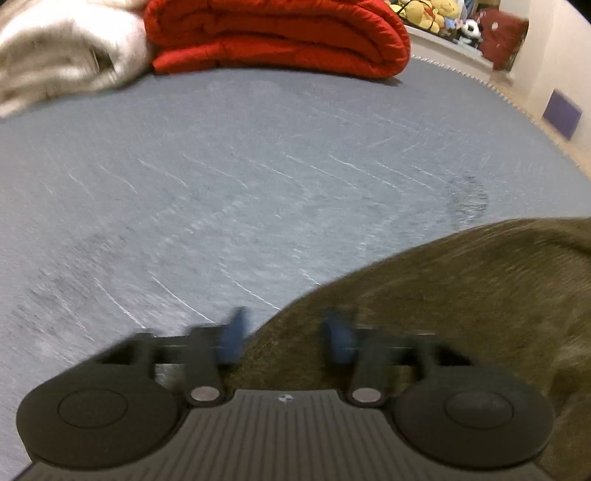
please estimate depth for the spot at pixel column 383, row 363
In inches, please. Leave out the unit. 3.0
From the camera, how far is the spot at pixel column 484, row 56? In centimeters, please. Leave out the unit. 89.2
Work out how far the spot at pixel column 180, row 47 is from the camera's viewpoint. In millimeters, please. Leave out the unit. 437
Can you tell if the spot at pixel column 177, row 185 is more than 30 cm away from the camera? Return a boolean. false
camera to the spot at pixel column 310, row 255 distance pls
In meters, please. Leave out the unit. 0.222
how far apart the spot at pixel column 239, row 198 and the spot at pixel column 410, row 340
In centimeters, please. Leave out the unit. 20.3
